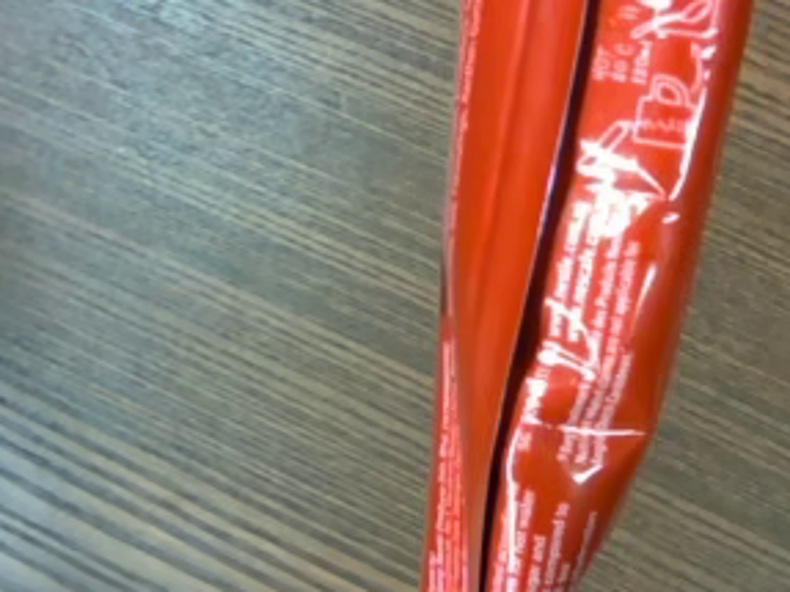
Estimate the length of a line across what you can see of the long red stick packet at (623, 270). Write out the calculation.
Actual span ≈ 1.3 cm
Opposite edges: (547, 255), (690, 284)
Span in the image = sqrt((690 - 547)^2 + (284 - 255)^2) = 146 px
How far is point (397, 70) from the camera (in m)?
0.209
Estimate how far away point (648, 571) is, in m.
0.203
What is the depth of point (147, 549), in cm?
22.1
